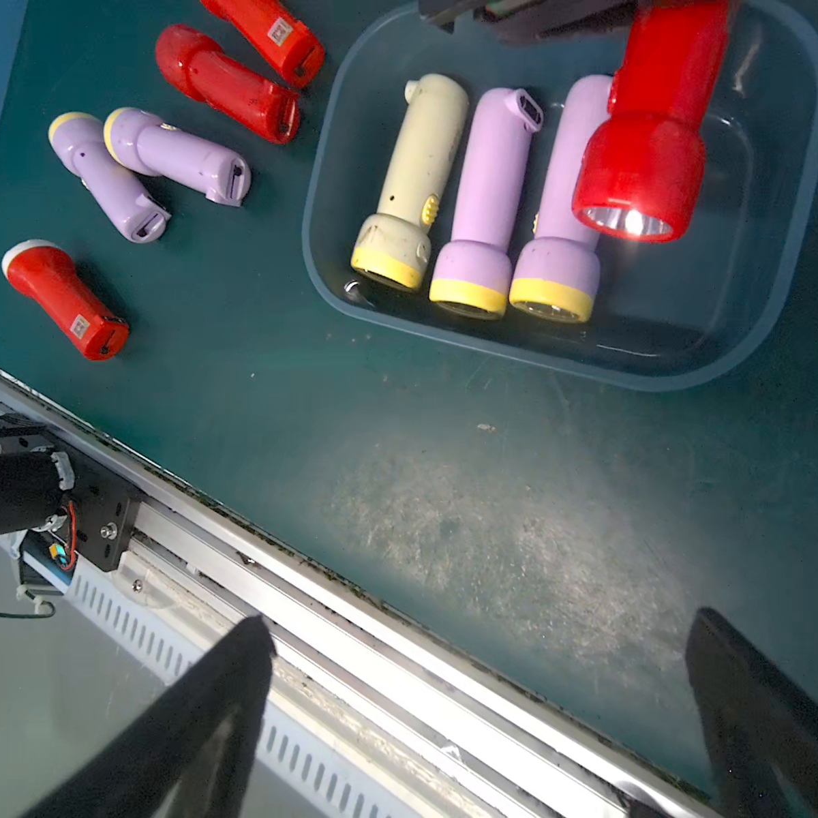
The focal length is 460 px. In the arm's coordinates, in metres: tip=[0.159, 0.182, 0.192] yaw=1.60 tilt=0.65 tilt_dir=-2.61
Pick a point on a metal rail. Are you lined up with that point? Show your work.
Metal rail: at (318, 588)
Spot straight below the gripper: (575, 513)
Gap right in the image ≈ -0.178 m
Gap up in the image ≈ -0.059 m
Image right, in the arm's axes = (cos(yaw), sin(yaw)) = (cos(1.60), sin(1.60)) = (-0.029, 1.000)
Image up, in the arm's axes = (-sin(yaw), cos(yaw)) = (-1.000, -0.029)
Move = gap right × image right + gap up × image up = -0.178 × (-0.029, 1.000) + (-0.059) × (-1.000, -0.029) = (0.064, -0.176) m
Target = tip + move = (0.159, 0.182) + (0.064, -0.176) = (0.223, 0.006) m
Length of the move = √(0.064² + (-0.176)²) = 0.187 m
Lined up (within 0.02 m)? 0.187 ≥ 0.02, so no
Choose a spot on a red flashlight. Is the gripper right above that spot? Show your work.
Red flashlight: at (654, 134)
Spot straight below the gripper: (575, 513)
Gap right in the image ≈ 0.043 m
Gap up in the image ≈ 0.145 m
Image right, in the arm's axes = (cos(yaw), sin(yaw)) = (cos(1.60), sin(1.60)) = (-0.029, 1.000)
Image up, in the arm's axes = (-sin(yaw), cos(yaw)) = (-1.000, -0.029)
Move = gap right × image right + gap up × image up = 0.043 × (-0.029, 1.000) + 0.145 × (-1.000, -0.029) = (-0.146, 0.039) m
Target = tip + move = (0.159, 0.182) + (-0.146, 0.039) = (0.013, 0.221) m
Length of the move = √((-0.146)² + 0.039²) = 0.151 m
Lined up (within 0.02 m)? 0.151 ≥ 0.02, so no
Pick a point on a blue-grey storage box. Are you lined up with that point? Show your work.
Blue-grey storage box: at (804, 213)
Spot straight below the gripper: (575, 513)
Gap right in the image ≈ 0.100 m
Gap up in the image ≈ 0.124 m
Image right, in the arm's axes = (cos(yaw), sin(yaw)) = (cos(1.60), sin(1.60)) = (-0.029, 1.000)
Image up, in the arm's axes = (-sin(yaw), cos(yaw)) = (-1.000, -0.029)
Move = gap right × image right + gap up × image up = 0.100 × (-0.029, 1.000) + 0.124 × (-1.000, -0.029) = (-0.127, 0.096) m
Target = tip + move = (0.159, 0.182) + (-0.127, 0.096) = (0.032, 0.278) m
Length of the move = √((-0.127)² + 0.096²) = 0.159 m
Lined up (within 0.02 m)? 0.159 ≥ 0.02, so no
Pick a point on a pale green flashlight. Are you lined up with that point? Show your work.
Pale green flashlight: at (412, 185)
Spot straight below the gripper: (575, 513)
Gap right in the image ≈ -0.089 m
Gap up in the image ≈ 0.182 m
Image right, in the arm's axes = (cos(yaw), sin(yaw)) = (cos(1.60), sin(1.60)) = (-0.029, 1.000)
Image up, in the arm's axes = (-sin(yaw), cos(yaw)) = (-1.000, -0.029)
Move = gap right × image right + gap up × image up = -0.089 × (-0.029, 1.000) + 0.182 × (-1.000, -0.029) = (-0.179, -0.094) m
Target = tip + move = (0.159, 0.182) + (-0.179, -0.094) = (-0.020, 0.088) m
Length of the move = √((-0.179)² + (-0.094)²) = 0.202 m
Lined up (within 0.02 m)? 0.202 ≥ 0.02, so no
